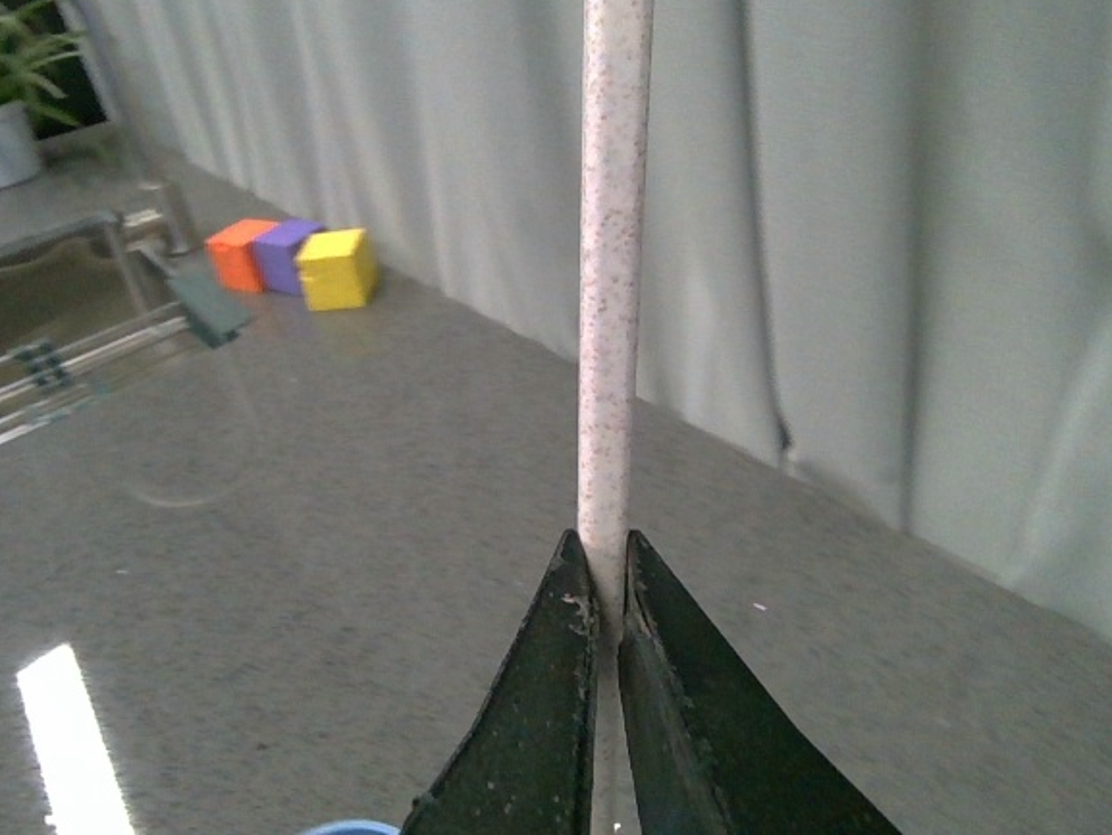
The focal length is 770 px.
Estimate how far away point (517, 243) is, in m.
0.63
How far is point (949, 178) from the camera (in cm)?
35.3
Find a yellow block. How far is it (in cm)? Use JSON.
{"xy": [336, 265], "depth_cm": 75.2}
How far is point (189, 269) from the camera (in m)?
0.90
